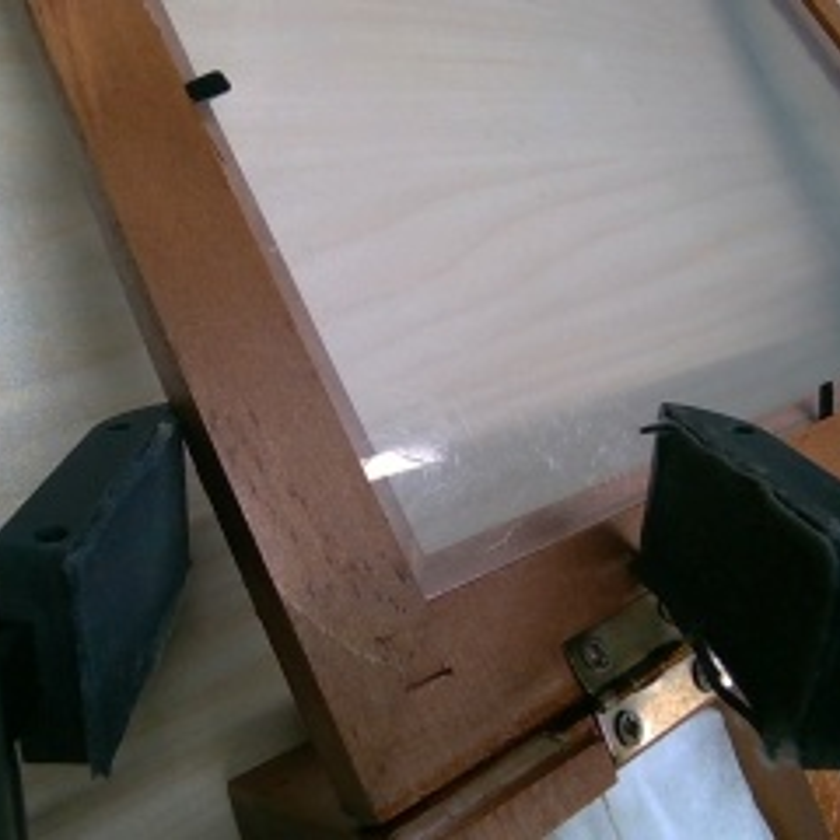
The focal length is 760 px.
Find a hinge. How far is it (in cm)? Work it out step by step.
Pixel: (628, 656)
Opposite edges: (604, 623), (667, 728)
Size in pixels = √((667 − 604)² + (728 − 623)²) = 122 px
True size ≈ 1.5 cm
Depth = focal length × true size ÷ size in pixels = 760 × 1.5 ÷ 122 = 9.3 cm
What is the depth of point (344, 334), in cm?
15.0
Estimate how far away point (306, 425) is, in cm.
9.5
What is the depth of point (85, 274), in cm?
12.9
